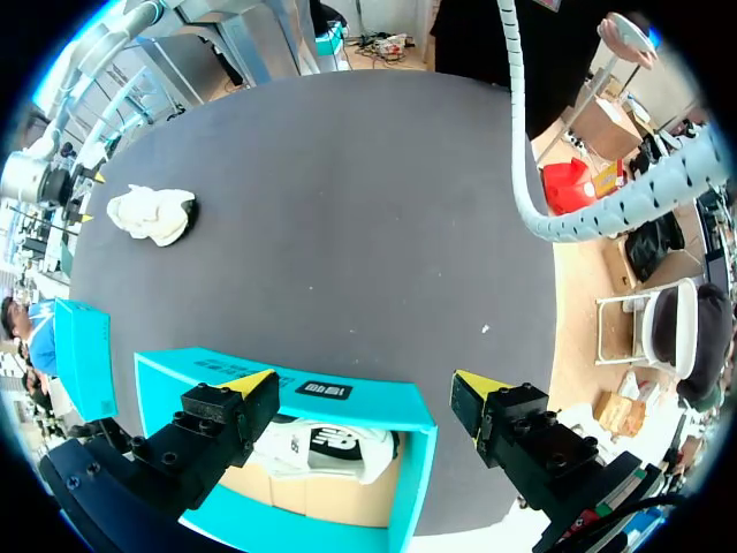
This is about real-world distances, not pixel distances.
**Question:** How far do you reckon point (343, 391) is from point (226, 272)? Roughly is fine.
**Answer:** 11 inches

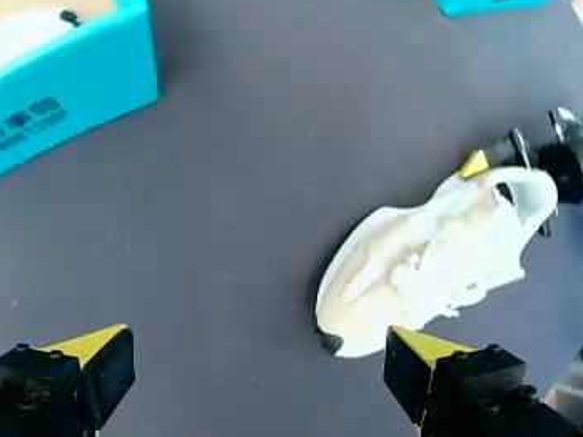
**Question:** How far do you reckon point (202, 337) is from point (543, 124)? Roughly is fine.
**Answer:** 23 inches

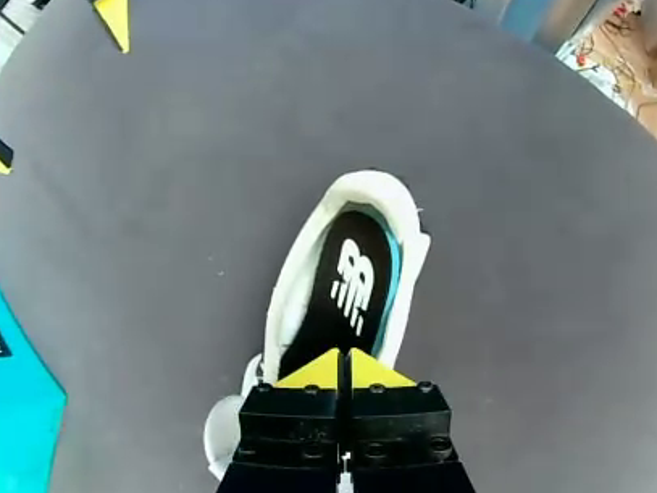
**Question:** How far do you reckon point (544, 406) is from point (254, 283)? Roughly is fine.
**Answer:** 11 inches

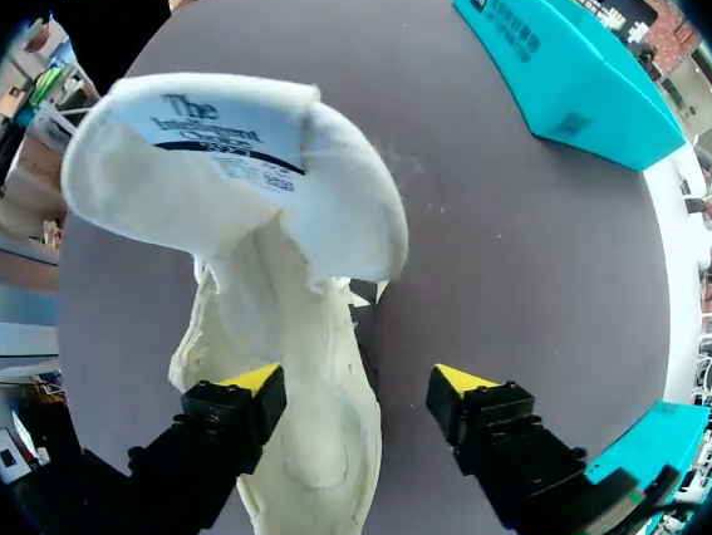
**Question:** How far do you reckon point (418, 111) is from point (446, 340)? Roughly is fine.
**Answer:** 9 inches

